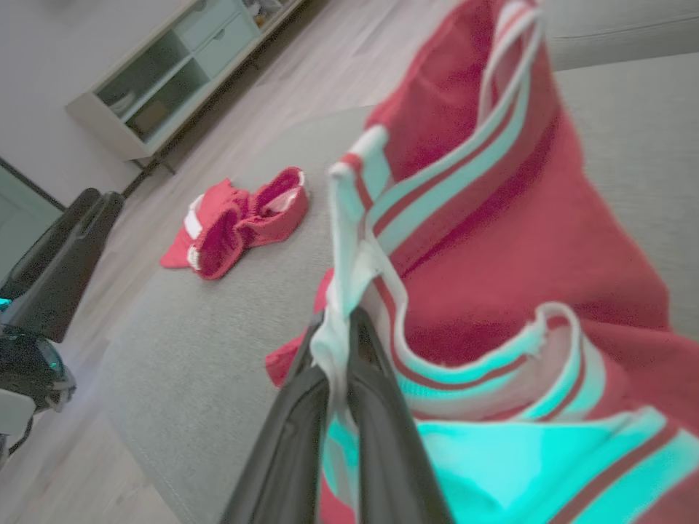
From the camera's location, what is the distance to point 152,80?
1905 mm

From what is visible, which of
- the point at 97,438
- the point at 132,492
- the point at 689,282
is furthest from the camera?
the point at 97,438

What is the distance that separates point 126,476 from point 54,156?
174.8 centimetres

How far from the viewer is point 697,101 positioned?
0.802 feet

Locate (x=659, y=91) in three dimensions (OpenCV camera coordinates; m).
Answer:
(0.223, -0.123, 0.267)

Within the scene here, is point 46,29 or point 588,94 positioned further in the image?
point 46,29

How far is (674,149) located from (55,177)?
2.356 metres

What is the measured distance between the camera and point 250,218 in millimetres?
378

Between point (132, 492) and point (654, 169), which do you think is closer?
point (654, 169)

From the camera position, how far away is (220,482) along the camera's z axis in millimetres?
246

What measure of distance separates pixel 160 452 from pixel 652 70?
0.513 meters

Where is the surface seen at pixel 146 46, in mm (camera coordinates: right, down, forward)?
(-993, -1054, 1778)

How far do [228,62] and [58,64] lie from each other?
830mm

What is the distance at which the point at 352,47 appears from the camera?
1797mm

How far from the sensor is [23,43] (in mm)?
1617

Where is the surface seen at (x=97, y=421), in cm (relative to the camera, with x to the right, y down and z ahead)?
(-71.9, 45.4, 94.9)

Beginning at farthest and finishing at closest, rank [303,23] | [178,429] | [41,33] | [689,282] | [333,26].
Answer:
[303,23] → [333,26] → [41,33] → [178,429] → [689,282]

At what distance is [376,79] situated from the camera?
1.446m

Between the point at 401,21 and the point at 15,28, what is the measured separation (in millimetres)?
1762

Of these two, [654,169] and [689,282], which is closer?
[689,282]

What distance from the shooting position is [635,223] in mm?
204

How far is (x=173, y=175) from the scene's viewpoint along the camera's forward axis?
1.922 meters

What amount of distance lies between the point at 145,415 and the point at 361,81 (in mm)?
1477
